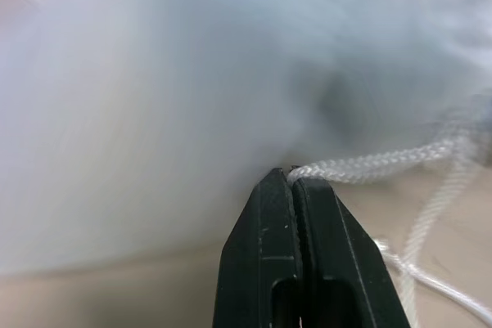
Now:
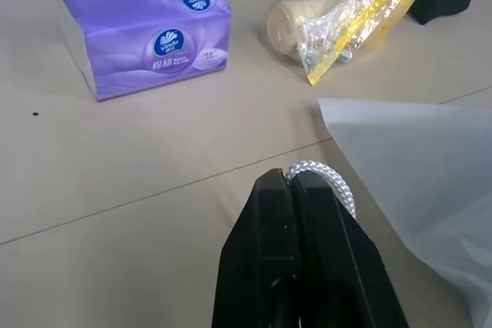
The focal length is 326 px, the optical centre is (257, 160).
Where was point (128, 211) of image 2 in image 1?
out of view
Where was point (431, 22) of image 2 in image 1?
out of view
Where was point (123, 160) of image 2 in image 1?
out of view
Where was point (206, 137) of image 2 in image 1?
out of view
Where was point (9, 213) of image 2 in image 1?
out of view
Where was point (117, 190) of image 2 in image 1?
out of view
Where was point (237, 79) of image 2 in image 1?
out of view
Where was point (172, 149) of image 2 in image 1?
out of view
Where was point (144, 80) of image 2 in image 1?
out of view
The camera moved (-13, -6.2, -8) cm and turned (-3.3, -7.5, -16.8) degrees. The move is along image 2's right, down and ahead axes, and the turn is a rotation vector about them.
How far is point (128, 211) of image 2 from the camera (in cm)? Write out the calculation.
Same point in image 1: out of view, so can't triangulate
Depth by eye ≈ 19.0 cm
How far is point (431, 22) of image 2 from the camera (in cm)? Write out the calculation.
Same point in image 1: out of view, so can't triangulate
Depth by eye ≈ 45.1 cm
